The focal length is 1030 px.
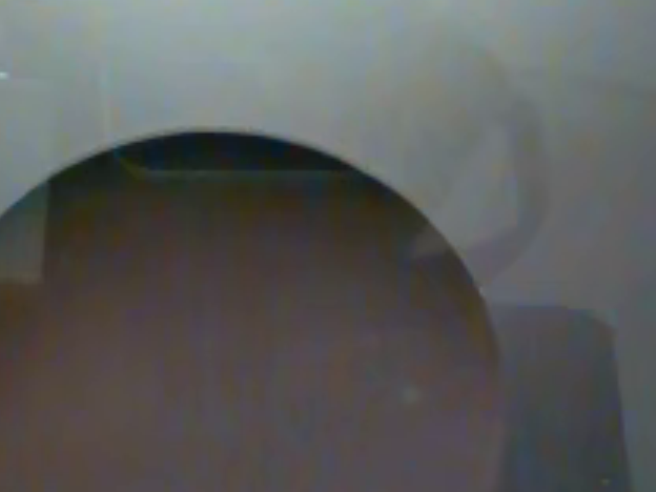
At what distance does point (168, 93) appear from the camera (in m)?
0.071

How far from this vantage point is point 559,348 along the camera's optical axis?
0.080 meters

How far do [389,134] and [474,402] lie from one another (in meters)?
0.021

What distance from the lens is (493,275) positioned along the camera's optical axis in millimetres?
78

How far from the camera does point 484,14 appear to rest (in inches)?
2.92

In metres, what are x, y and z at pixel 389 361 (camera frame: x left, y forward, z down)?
(-0.004, 0.078, 0.009)

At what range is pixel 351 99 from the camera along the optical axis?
2.89 inches

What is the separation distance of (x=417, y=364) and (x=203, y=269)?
0.018m

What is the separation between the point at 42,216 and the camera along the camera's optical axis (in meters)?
0.071

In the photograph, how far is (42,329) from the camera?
0.073 metres

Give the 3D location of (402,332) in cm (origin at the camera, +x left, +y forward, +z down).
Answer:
(-0.5, 7.8, 0.7)

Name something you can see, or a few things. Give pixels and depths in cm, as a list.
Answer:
- phone (228,373): 7.6 cm

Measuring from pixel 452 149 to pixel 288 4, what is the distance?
0.015m

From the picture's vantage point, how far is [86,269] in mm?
73

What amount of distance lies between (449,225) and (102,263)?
2.5 cm
